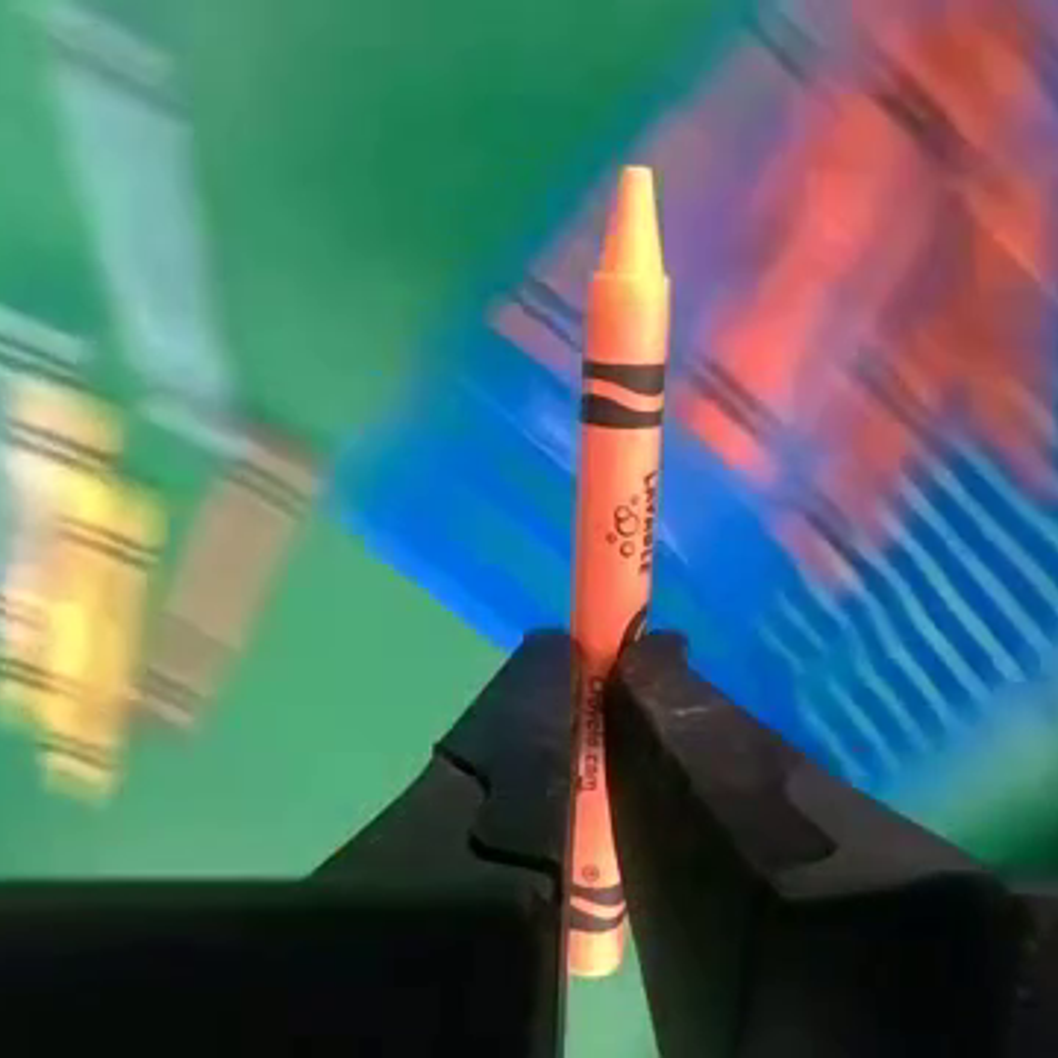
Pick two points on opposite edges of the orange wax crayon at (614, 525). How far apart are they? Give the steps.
True span ~ 8.9 cm
Edges: (588, 975), (635, 168)
Apparent span = sqrt((635 - 588)**2 + (975 - 168)**2) = 808 px
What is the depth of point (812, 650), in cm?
21.6
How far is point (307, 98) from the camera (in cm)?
17.2
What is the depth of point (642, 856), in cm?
8.7
